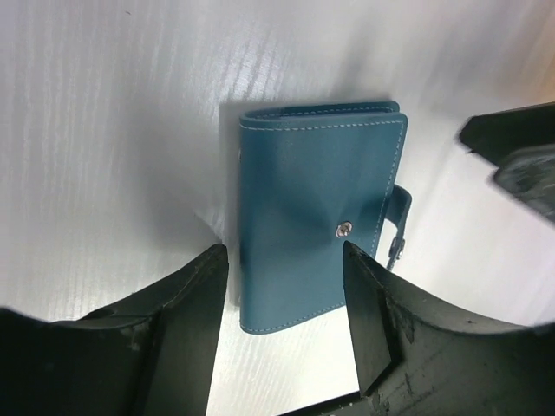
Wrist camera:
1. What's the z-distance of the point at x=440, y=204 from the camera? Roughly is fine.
21 centimeters.
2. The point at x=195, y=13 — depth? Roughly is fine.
10 centimeters.
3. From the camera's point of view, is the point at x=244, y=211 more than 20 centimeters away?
No.
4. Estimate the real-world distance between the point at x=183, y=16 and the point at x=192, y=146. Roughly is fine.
4 centimeters.
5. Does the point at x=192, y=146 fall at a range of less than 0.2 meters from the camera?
Yes.
